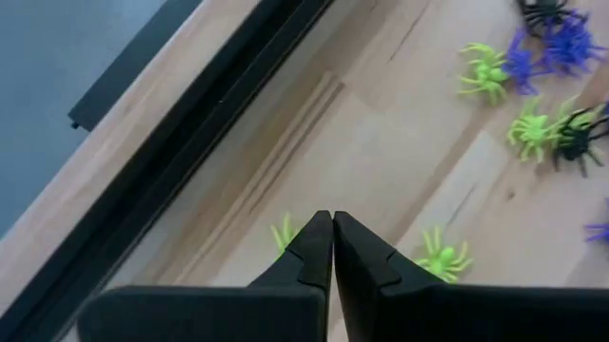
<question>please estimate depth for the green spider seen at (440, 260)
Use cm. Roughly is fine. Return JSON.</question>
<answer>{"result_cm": 15}</answer>
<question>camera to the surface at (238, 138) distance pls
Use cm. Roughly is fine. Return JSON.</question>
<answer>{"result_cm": 14}</answer>
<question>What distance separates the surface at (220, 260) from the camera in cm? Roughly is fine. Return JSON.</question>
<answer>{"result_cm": 14}</answer>
